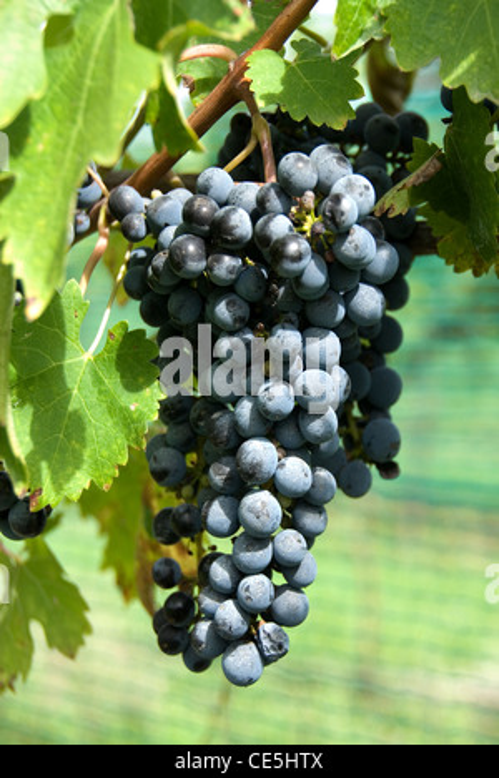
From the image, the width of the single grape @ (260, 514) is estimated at 0.6 inches.
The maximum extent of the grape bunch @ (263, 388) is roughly 6.8 inches.
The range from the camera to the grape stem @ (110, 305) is 20.0 inches.
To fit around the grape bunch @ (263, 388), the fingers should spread 3.0 inches.
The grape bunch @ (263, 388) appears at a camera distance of 18.4 inches.
